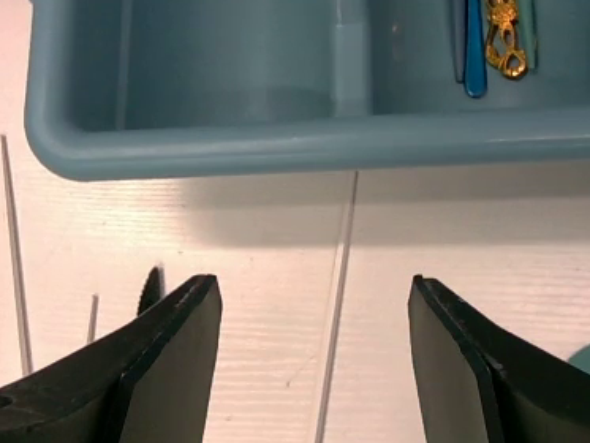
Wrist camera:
Q1. How far away does the teal tray located at (348, 135) sit from the point where this was shot?
A1. 23.4 centimetres or so.

Q2. I wonder if the point at (65, 102) is further away from the camera than the point at (302, 209). Reply YES or NO.
A2. NO

Q3. In this picture, how far from the camera is the point at (11, 260)?
A3. 36.0 centimetres, roughly.

Q4. Calculate the distance from the teal tray located at (348, 135) to the point at (184, 190).
A4. 13.7 centimetres or so.

Q5. depth of the point at (492, 195)
A5. It's about 30.8 centimetres away.

